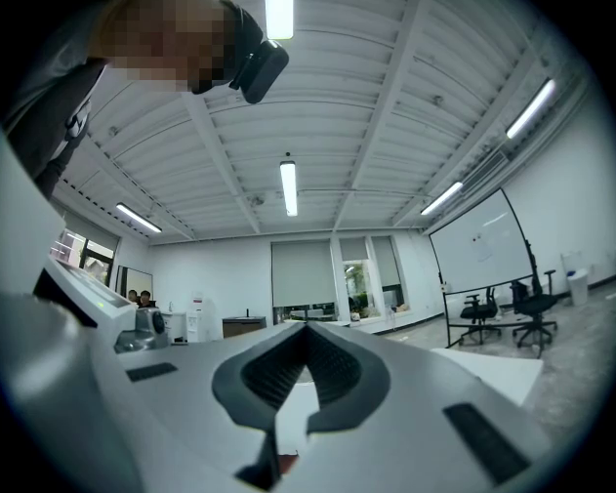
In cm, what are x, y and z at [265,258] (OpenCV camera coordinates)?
(-99.0, 27.1, 333.1)

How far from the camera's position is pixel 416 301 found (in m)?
3.08

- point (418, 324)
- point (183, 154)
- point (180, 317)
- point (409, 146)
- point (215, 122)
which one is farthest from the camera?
point (418, 324)

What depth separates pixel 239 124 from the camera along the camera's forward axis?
126.3 centimetres

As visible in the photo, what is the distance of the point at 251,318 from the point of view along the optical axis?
242.6 cm

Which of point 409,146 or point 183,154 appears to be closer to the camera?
point 183,154

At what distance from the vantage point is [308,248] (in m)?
3.58

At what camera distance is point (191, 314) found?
2.40 metres

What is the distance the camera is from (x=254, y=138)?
1461mm

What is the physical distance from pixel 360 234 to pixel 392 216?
0.97 metres

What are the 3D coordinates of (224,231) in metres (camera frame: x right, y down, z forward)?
(-2.019, -0.353, 3.276)

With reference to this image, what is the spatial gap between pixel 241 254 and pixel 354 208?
2.79 metres

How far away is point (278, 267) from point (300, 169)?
216.8cm

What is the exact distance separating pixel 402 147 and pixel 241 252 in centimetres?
370.2

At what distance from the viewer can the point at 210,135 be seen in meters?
1.19

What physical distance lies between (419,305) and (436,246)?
2.27 meters

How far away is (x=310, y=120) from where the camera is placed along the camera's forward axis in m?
1.35

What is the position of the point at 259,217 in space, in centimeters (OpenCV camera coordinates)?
(-105.1, -63.2, 307.0)

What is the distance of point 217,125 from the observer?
1.21 metres

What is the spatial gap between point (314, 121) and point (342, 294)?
3.17m

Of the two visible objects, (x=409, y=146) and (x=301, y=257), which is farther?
(x=301, y=257)

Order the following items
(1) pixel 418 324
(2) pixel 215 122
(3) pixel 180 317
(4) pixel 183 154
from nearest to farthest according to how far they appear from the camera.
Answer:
(2) pixel 215 122, (4) pixel 183 154, (3) pixel 180 317, (1) pixel 418 324

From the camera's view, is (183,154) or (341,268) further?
(341,268)
